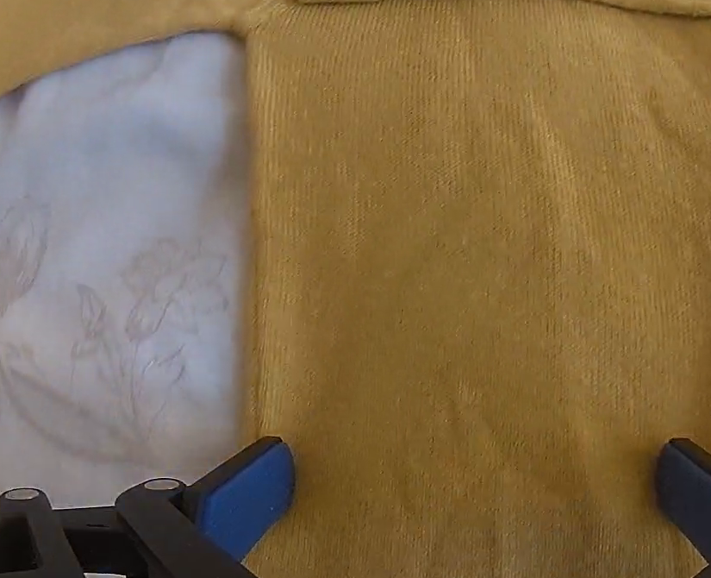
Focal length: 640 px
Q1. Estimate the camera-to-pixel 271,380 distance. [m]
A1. Approx. 0.145 meters.

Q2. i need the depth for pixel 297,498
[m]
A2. Approx. 0.134 meters.

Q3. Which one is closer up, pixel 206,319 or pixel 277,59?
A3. Pixel 206,319.

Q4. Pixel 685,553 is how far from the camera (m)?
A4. Approx. 0.114 meters.

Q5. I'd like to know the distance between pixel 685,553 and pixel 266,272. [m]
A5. Approx. 0.116 meters.

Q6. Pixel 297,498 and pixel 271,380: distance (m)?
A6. Approx. 0.027 meters.

